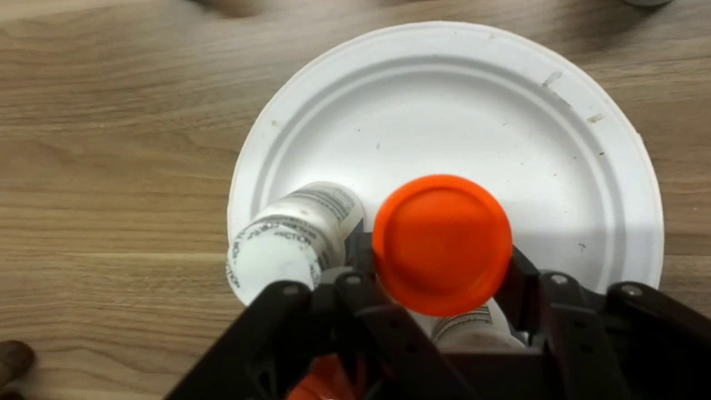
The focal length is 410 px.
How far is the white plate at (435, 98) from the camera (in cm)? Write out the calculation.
Actual size ≈ 19.1 cm
Edges: (258, 117), (654, 174)
Size in the image = √((654 − 258)² + (174 − 117)²) = 400 px
Distance from the camera = focal length × actual size / size in the image = 410 × 19.1 / 400 = 19.6 cm
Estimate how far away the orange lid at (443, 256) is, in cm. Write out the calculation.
Actual size ≈ 5.0 cm
Edges: (434, 175), (450, 315)
Size in the image = √((450 − 434)² + (315 − 175)²) = 141 px
Distance from the camera = focal length × actual size / size in the image = 410 × 5.0 / 141 = 14.5 cm
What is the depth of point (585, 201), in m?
0.203
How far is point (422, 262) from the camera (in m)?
0.148
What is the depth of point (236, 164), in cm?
22.5
